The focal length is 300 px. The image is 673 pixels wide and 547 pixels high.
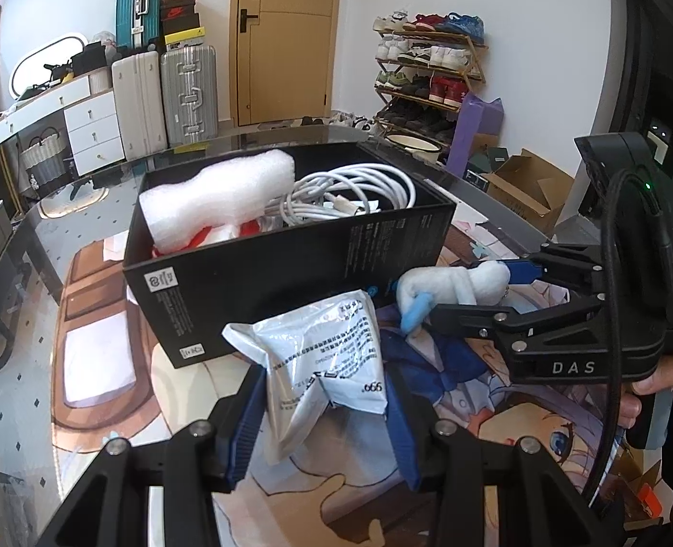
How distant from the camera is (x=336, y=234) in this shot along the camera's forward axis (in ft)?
0.45

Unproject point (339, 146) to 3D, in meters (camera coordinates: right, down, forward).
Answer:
(0.003, -0.106, 0.231)

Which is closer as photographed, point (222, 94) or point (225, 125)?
point (222, 94)

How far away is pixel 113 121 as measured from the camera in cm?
121.4

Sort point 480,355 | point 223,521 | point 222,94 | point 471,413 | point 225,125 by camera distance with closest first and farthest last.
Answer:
point 223,521, point 471,413, point 480,355, point 222,94, point 225,125

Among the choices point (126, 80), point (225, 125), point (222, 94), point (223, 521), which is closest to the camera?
point (223, 521)

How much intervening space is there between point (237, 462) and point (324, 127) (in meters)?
0.66

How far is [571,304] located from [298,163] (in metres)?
0.21

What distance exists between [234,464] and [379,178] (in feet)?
0.51

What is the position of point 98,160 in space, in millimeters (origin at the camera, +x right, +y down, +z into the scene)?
(-1464, -749, 1297)

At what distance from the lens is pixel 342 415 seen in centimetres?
13.6

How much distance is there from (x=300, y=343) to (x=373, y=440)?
2.40 inches

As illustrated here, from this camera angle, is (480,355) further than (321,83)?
No

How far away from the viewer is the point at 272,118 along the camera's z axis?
7.508 ft

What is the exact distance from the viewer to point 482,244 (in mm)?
276

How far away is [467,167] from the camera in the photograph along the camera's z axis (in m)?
1.32

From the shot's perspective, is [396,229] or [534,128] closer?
[396,229]

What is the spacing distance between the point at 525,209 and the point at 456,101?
26.64 inches

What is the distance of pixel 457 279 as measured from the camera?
0.17 m

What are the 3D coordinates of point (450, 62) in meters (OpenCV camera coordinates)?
(0.587, -1.081, 1.137)

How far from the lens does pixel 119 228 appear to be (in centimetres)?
25.4

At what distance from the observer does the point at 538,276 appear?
0.589 ft

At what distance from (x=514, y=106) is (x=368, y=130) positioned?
40.51 inches
